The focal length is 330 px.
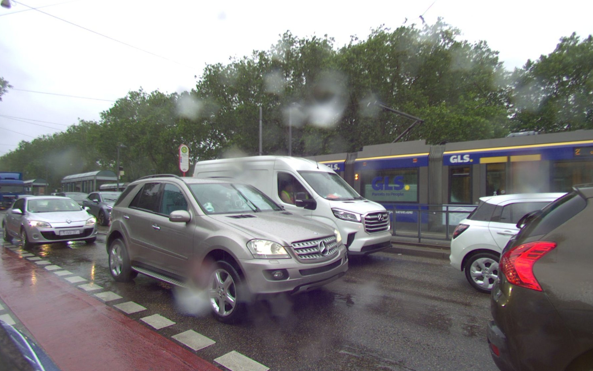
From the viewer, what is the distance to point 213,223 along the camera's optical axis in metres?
4.04

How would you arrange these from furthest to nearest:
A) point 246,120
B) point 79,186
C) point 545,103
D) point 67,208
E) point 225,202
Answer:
point 545,103
point 246,120
point 79,186
point 67,208
point 225,202

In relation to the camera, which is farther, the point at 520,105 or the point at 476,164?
the point at 520,105

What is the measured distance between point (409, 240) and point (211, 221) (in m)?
6.60

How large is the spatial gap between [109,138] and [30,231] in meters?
57.1

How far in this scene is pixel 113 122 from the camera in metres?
66.8

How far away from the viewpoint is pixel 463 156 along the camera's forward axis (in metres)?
10.7

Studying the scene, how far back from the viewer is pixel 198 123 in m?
44.9

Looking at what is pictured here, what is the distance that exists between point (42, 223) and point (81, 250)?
130 centimetres

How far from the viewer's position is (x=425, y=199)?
11.5 m

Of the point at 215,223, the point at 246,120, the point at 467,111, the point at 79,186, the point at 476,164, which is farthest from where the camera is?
the point at 246,120

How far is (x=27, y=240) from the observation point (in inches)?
346

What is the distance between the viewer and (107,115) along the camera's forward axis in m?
71.1

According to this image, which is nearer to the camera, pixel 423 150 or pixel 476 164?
pixel 476 164

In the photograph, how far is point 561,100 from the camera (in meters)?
41.3

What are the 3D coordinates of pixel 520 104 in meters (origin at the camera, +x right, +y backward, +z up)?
(28.83, -42.93, 10.13)

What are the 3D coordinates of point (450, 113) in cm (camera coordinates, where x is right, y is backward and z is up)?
(1655, -3571, 749)

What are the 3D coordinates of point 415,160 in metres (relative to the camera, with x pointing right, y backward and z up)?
(4.22, -11.73, 0.86)

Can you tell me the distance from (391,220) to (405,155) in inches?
208

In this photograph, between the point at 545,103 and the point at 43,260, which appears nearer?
the point at 43,260

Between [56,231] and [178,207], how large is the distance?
262 inches

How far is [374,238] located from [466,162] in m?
5.87

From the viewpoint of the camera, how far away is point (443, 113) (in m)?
29.0
